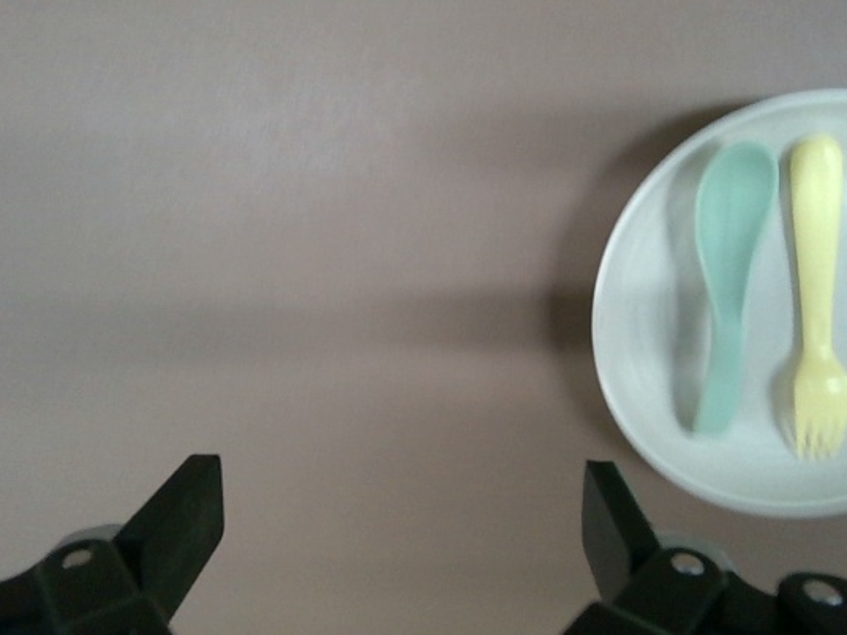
Q1. To get to the fork at x=822, y=386, must the plate at x=650, y=304 move right or left in the picture?
A1. right

Q2. Moving left or right — which one takes the gripper toward the spoon at x=738, y=188?
A2. right

Q3. Based on this camera view, which vertical direction (up or down) moves the gripper away from the spoon at x=738, y=188?
A3. down

Q4. Down or up in the picture: which way must the fork at x=822, y=386 go to end up at the spoon at x=738, y=188?
A4. up

